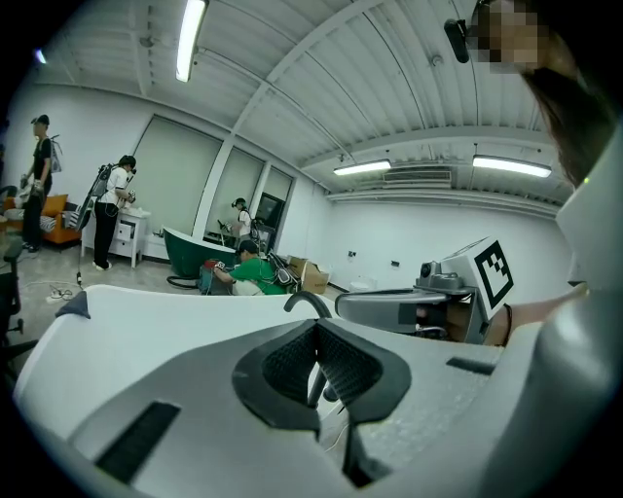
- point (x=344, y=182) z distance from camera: 12.3 ft
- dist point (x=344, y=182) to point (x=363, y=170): 4.4 ft
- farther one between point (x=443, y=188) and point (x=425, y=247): point (x=425, y=247)
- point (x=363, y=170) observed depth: 8.1 ft
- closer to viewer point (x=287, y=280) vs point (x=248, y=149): point (x=287, y=280)
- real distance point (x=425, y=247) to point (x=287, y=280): 9.4 ft
